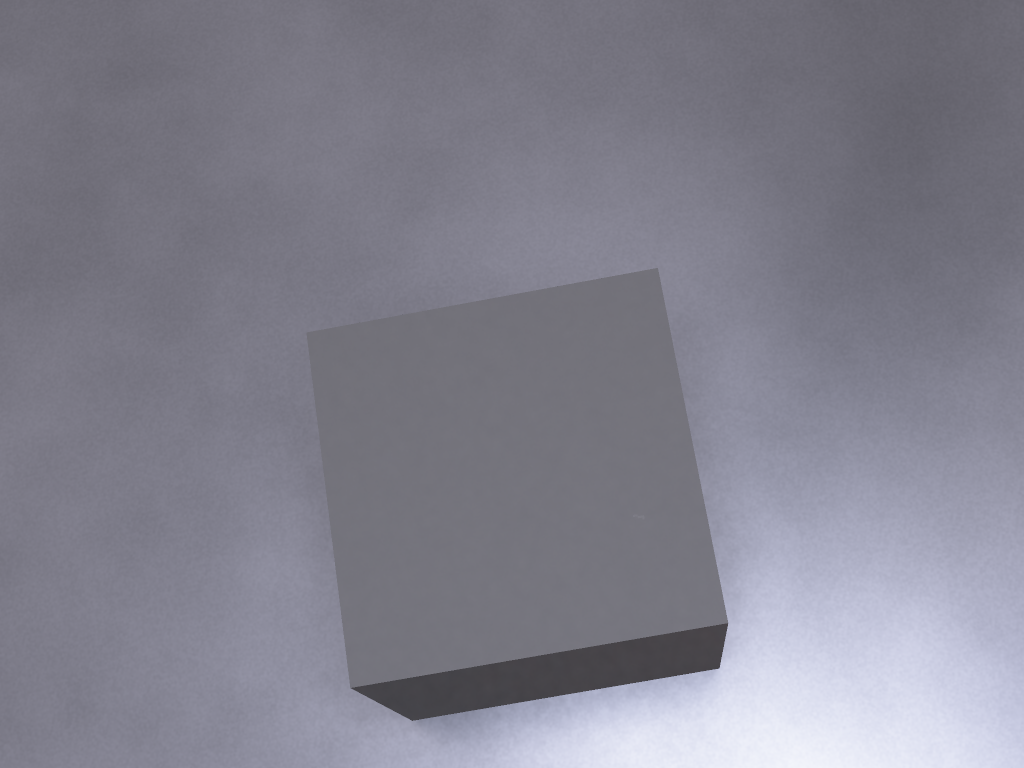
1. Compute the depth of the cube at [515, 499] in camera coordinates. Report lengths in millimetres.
258 mm
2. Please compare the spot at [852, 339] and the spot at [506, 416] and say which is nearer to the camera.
The spot at [506, 416]
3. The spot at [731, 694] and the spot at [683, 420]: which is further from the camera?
The spot at [731, 694]
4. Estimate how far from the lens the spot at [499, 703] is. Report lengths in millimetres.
305 mm
